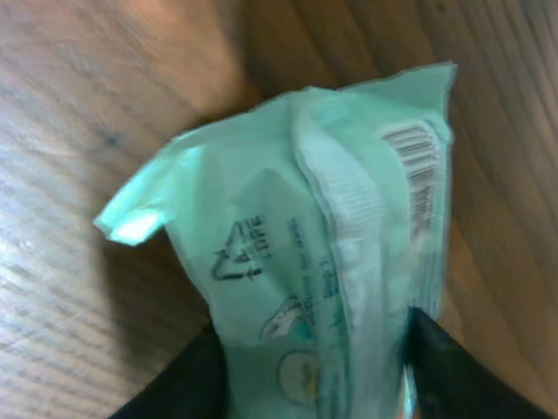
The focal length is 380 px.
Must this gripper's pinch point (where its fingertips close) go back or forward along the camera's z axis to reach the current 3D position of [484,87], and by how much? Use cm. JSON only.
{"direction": "forward", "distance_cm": 1.8}

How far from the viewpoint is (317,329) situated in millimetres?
72

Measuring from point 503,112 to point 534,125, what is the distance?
0.018 meters

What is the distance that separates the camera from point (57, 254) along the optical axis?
8.1cm

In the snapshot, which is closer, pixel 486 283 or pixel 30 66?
pixel 30 66

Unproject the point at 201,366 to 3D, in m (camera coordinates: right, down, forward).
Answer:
(-0.015, 0.030, 0.073)

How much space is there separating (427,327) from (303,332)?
0.028 meters

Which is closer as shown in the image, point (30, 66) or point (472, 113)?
point (30, 66)

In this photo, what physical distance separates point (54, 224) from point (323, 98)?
0.061 metres

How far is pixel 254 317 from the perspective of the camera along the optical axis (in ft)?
0.243

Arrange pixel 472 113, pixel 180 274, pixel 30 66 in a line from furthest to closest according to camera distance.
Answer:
pixel 472 113 > pixel 180 274 > pixel 30 66

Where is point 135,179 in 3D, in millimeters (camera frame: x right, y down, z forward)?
(-29, -6, 78)

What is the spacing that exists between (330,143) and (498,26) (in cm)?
7.9

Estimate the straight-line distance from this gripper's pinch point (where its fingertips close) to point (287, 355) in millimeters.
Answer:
21

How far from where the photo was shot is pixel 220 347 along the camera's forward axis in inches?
3.25

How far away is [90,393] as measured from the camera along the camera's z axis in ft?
0.301

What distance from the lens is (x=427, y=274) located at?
8.5 cm

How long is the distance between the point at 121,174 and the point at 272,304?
41 millimetres

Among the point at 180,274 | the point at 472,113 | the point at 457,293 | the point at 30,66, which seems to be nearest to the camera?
the point at 30,66

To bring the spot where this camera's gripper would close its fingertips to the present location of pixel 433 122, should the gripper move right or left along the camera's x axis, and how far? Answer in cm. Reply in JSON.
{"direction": "right", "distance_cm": 2.7}

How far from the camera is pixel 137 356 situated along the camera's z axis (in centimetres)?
9.4

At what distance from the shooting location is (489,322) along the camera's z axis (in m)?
0.148

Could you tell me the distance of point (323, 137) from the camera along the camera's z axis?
72 millimetres

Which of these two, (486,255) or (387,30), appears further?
(486,255)

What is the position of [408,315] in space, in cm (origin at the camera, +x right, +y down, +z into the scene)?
(2.9, 2.4, 8.3)

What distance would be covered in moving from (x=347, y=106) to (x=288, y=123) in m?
0.014

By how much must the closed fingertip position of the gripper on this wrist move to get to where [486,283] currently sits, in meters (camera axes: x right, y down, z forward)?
(0.073, -0.006, 0.045)
